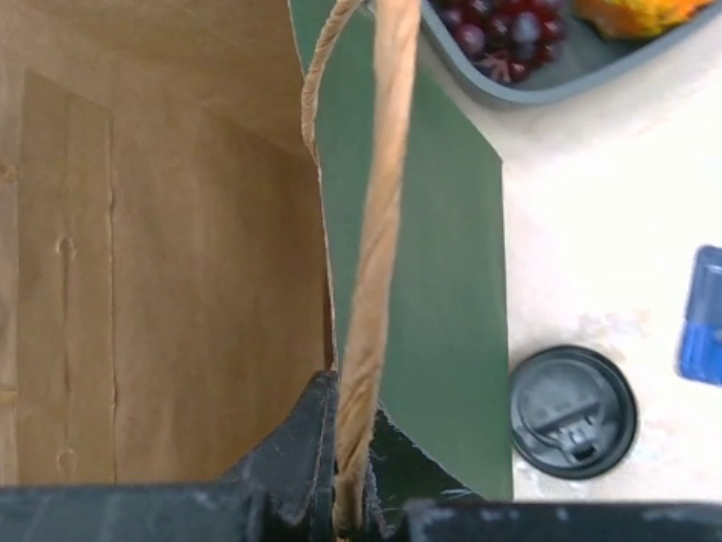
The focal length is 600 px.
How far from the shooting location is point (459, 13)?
43.6 centimetres

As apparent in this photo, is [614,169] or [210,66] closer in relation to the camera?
[210,66]

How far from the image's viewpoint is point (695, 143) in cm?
47.8

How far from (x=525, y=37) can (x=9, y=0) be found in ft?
1.047

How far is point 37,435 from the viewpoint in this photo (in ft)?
0.626

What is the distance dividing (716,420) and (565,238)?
181 millimetres

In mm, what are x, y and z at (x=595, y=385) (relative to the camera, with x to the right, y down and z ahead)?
(169, 82, 432)

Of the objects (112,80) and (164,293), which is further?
(164,293)

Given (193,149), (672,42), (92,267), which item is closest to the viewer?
(92,267)

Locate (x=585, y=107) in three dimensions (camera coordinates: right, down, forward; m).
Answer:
(0.174, -0.126, 0.478)

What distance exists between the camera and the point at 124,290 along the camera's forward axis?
0.762 feet

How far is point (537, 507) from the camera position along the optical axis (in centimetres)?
3.3

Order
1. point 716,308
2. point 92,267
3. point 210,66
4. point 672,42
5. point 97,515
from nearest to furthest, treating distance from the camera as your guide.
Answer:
point 97,515 < point 92,267 < point 210,66 < point 672,42 < point 716,308

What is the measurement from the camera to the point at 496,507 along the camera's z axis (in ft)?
0.107

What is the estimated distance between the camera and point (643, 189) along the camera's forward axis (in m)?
0.472

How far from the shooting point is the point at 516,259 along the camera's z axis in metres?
0.461

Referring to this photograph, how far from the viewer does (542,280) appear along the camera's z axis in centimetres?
46.1

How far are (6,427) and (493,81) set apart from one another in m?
0.388

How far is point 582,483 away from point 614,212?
0.682ft

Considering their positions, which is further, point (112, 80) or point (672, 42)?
point (672, 42)

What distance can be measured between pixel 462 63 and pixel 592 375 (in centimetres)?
23.7

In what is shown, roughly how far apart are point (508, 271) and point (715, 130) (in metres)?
0.200

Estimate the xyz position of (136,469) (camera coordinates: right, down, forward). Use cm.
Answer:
(-8.7, 7.7, 22.7)
